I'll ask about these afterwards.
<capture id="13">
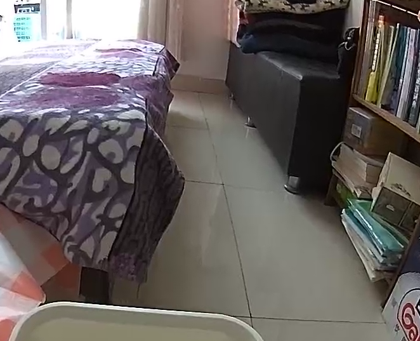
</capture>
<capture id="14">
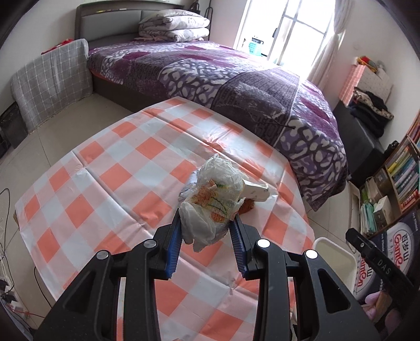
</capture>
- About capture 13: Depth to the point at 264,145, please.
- I'd say 1.70 metres.
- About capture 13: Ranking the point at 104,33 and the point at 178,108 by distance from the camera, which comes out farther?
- The more distant is the point at 104,33.
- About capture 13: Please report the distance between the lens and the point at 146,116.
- The depth is 0.66 metres.
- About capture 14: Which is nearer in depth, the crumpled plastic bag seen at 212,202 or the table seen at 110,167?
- The crumpled plastic bag, it seems.
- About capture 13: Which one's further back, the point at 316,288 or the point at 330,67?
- The point at 330,67 is further.
